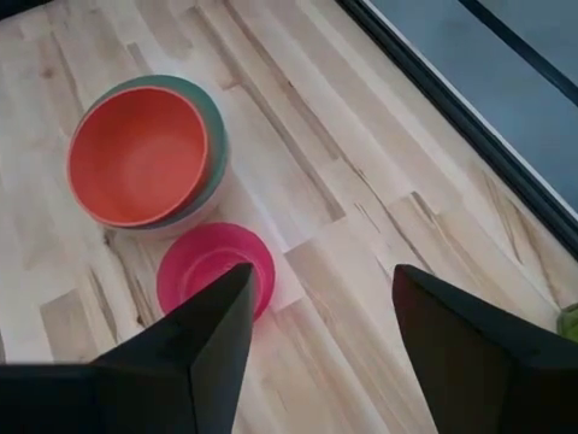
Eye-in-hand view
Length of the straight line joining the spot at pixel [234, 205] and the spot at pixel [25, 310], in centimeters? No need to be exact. 26
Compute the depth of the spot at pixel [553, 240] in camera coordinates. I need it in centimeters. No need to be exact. 43
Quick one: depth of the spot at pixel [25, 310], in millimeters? 425
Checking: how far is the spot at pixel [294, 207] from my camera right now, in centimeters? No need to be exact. 46
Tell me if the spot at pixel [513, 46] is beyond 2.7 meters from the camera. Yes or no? no
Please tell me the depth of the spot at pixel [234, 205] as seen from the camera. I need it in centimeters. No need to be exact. 47
